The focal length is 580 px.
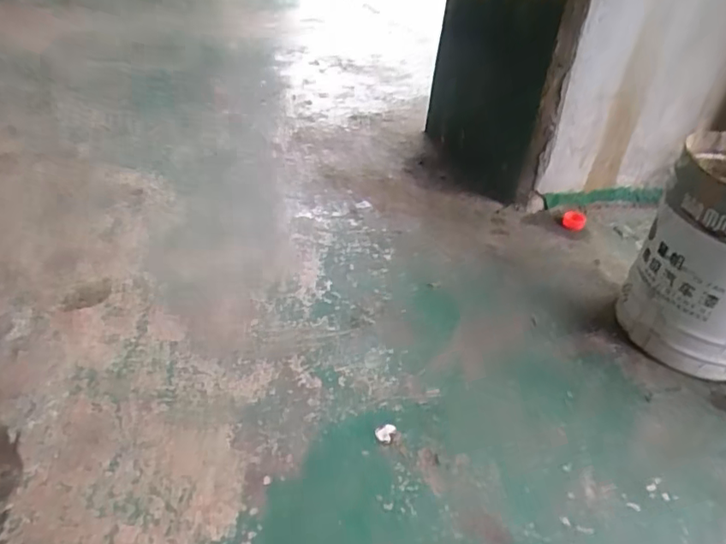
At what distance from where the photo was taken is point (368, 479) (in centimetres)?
78.4

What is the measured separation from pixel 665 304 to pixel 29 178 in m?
1.438

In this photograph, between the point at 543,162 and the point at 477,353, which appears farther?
the point at 543,162

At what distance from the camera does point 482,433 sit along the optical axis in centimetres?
85.6

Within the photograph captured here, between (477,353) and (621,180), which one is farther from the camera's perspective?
(621,180)

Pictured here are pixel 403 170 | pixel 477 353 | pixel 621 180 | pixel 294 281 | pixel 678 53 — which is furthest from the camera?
pixel 403 170

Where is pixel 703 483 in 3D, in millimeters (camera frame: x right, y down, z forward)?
(467, 291, 822)

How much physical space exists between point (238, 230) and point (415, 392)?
613mm

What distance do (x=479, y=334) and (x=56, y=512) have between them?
2.265 feet

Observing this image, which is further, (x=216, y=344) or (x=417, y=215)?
(x=417, y=215)

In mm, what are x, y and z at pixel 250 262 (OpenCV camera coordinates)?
(-228, -20, 1172)

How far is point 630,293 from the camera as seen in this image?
1.056 m

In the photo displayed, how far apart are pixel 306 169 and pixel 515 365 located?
2.671 feet

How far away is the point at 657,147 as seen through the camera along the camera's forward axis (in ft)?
4.522

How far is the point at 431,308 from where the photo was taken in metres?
1.085

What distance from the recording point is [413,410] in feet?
2.899

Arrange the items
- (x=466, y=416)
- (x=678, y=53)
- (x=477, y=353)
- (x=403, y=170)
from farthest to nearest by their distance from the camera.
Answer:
(x=403, y=170)
(x=678, y=53)
(x=477, y=353)
(x=466, y=416)

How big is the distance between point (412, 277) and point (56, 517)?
2.323ft

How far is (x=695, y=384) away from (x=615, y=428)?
0.191 meters

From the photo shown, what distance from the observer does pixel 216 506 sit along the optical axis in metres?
0.740

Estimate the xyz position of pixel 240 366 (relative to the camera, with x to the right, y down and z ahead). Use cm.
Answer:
(-19.6, 15.0, 92.7)

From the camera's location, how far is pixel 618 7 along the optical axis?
3.844ft

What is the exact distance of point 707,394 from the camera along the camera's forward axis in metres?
0.959
